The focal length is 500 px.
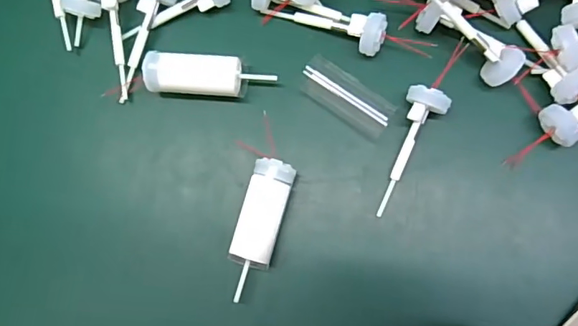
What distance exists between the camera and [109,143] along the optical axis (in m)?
0.280

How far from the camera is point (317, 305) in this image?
0.828 feet

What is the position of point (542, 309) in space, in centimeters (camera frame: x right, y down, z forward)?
(11.8, 6.8, 23.4)

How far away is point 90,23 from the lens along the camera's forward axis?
11.20 inches

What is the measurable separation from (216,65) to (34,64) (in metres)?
0.111

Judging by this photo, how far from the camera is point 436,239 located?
0.247 meters

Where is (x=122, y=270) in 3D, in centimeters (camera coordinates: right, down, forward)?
(-8.9, 5.8, 27.2)

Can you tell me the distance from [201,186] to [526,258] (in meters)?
0.165

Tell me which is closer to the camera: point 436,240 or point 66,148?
point 436,240

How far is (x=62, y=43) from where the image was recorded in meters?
0.279

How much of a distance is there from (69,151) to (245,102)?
10.3 cm

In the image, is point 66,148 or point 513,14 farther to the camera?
point 66,148

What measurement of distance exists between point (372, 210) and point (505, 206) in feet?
0.212

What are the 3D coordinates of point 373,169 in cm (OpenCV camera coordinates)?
(4.3, 0.3, 25.5)

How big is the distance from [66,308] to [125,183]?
0.241ft

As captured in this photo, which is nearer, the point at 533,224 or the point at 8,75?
the point at 533,224

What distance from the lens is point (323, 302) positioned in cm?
25.2

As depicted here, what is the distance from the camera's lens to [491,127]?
9.99 inches

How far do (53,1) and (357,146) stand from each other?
0.184 metres

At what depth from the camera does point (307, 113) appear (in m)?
0.266

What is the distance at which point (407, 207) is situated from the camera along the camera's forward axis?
25.0 cm
